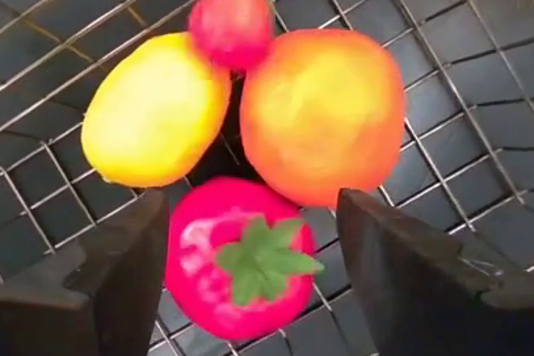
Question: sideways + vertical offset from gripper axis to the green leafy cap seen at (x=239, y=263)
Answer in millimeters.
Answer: You'd move 1 millimeter left and 49 millimeters down.

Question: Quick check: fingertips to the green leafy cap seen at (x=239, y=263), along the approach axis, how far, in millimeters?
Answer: About 41 millimeters.

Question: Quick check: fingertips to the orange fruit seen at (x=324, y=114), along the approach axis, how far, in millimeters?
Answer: About 53 millimeters.

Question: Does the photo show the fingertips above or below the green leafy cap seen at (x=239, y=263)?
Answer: In the photo, the fingertips are above the green leafy cap seen at (x=239, y=263).

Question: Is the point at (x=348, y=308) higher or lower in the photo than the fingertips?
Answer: In the photo, the point at (x=348, y=308) appears lower than the fingertips.

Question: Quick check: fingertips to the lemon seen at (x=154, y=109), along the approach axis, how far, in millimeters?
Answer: About 70 millimeters.

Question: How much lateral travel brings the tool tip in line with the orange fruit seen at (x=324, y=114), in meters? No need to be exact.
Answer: 0.03 meters right, roughly.

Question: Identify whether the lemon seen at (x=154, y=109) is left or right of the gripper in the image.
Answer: left

